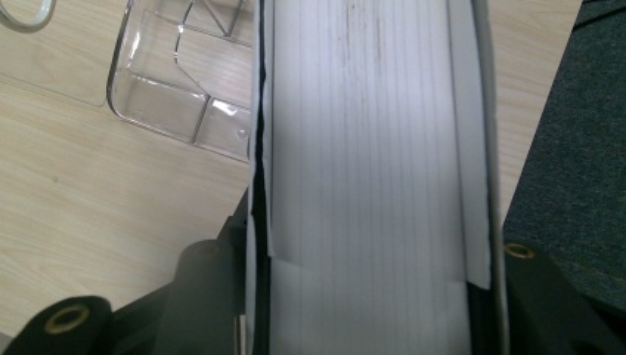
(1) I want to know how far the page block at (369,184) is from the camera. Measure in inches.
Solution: 2.6 in
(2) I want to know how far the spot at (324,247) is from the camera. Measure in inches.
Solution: 2.6 in
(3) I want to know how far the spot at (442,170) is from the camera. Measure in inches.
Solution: 2.6 in
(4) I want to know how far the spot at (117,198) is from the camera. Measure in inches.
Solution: 11.6 in
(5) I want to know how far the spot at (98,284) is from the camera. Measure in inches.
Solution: 11.6 in
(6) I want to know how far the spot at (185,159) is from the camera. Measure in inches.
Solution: 11.5 in
